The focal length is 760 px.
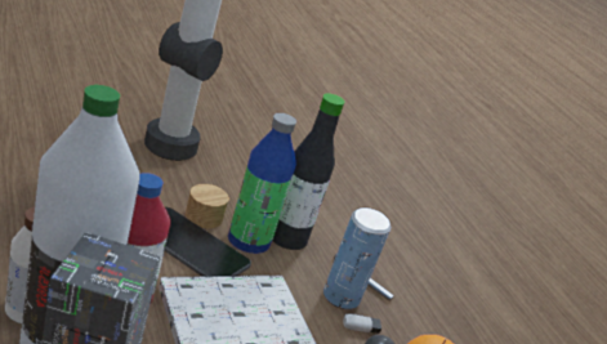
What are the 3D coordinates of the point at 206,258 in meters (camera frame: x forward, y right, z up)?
(1.005, -0.128, -0.115)

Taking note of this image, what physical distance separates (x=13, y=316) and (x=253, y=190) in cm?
33.7

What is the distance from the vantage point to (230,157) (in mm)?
1269

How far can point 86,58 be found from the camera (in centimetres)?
143.9

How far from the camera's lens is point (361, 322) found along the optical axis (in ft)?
3.174

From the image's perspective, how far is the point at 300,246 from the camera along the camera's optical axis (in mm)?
1093

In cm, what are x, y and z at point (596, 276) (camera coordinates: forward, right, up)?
(127.1, 49.9, -17.8)

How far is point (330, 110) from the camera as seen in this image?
3.270 feet

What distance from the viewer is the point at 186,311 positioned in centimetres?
89.2

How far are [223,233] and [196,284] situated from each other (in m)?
0.148

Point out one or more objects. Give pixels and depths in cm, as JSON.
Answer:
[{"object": "box", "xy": [92, 343], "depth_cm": 64.1}, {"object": "can", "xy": [356, 258], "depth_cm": 96.0}, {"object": "plug", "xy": [362, 324], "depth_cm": 96.7}]

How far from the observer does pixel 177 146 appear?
1194 mm

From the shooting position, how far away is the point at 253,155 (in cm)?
100.2

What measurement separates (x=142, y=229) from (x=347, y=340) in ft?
0.989
